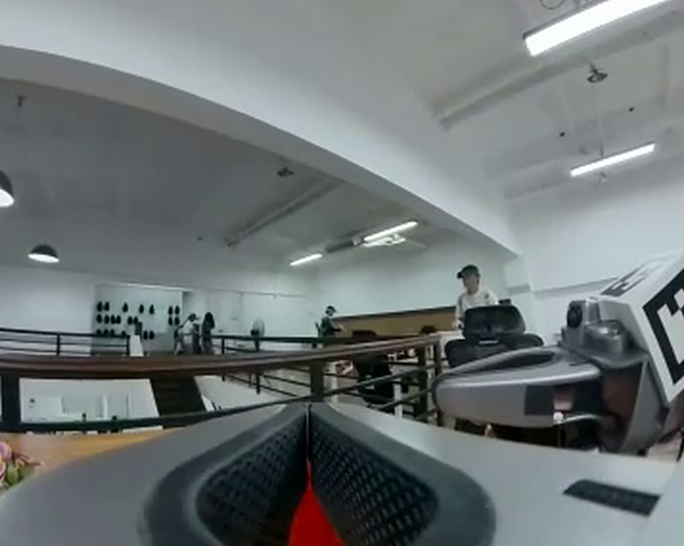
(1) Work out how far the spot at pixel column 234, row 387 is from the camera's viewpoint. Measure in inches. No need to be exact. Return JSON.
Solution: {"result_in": 172}
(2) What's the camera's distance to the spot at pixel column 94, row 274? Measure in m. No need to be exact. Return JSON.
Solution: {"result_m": 4.09}
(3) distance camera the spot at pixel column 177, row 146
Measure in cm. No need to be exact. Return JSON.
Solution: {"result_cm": 305}
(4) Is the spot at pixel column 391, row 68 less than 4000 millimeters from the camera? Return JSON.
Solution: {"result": true}
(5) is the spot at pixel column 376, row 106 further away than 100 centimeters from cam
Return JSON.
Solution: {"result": true}
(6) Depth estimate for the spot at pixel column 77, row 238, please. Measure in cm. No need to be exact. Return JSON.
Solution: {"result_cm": 391}
